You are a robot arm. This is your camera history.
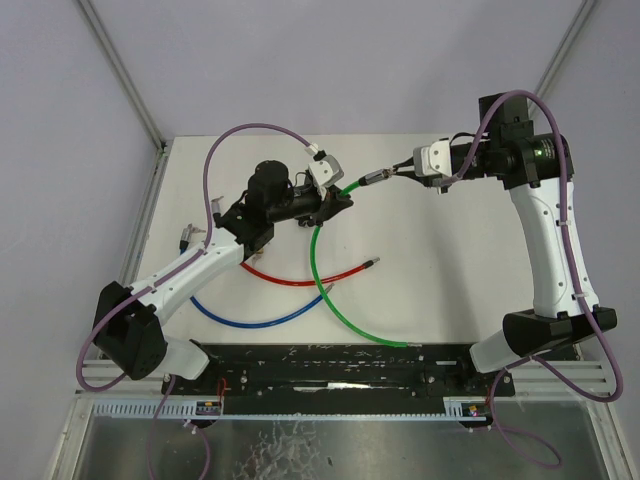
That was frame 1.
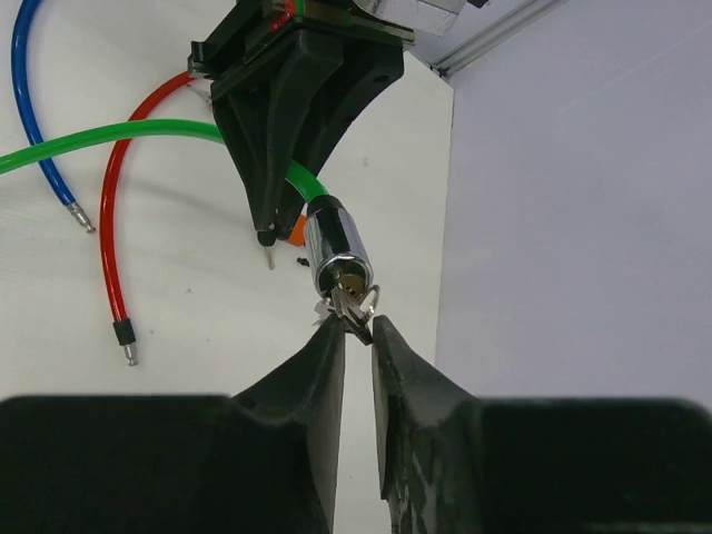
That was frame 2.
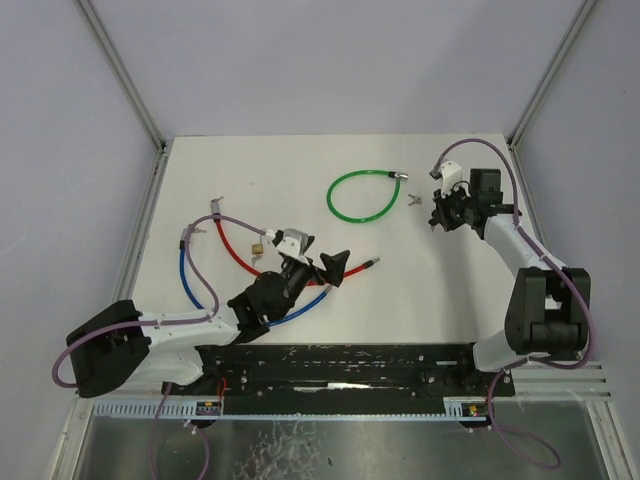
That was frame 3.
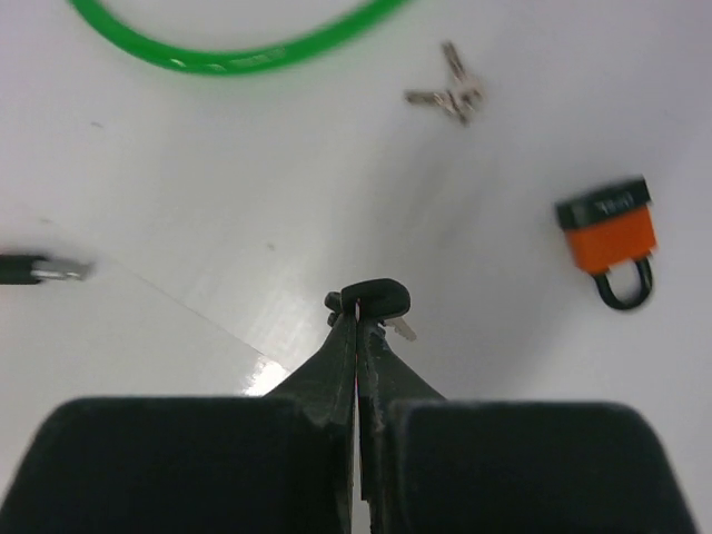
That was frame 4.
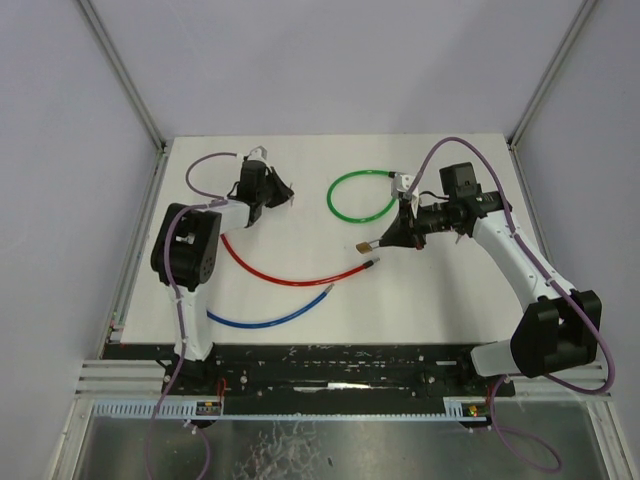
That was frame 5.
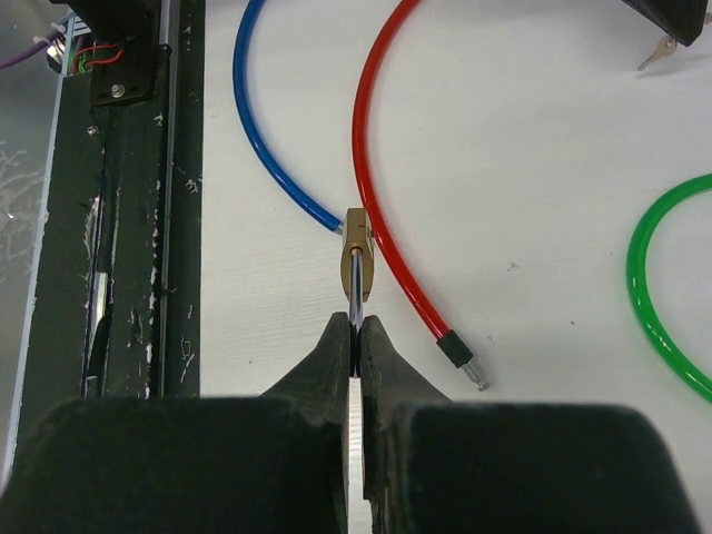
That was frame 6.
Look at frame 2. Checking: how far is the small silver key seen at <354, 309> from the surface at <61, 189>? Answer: 41.9 centimeters
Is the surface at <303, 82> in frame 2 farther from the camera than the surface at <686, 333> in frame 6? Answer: No
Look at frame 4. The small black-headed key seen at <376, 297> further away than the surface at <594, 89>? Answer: No
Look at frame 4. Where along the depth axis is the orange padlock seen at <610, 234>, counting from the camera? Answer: 23.1 centimeters
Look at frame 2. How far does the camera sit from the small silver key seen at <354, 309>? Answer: 14.3 centimeters
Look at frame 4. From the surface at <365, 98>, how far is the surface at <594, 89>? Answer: 13.3 centimeters
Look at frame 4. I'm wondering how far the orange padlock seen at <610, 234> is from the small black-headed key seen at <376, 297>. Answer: 15.9 centimeters
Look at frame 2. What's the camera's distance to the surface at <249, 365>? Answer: 53.6 centimeters
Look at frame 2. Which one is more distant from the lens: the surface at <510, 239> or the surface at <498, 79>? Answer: The surface at <498, 79>
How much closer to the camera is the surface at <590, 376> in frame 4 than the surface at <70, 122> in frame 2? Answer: 19.4 centimeters
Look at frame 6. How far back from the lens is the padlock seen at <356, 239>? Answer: 16.4 centimeters
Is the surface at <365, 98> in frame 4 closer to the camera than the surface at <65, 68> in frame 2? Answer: Yes
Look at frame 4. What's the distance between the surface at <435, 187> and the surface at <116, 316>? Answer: 19.7 centimeters
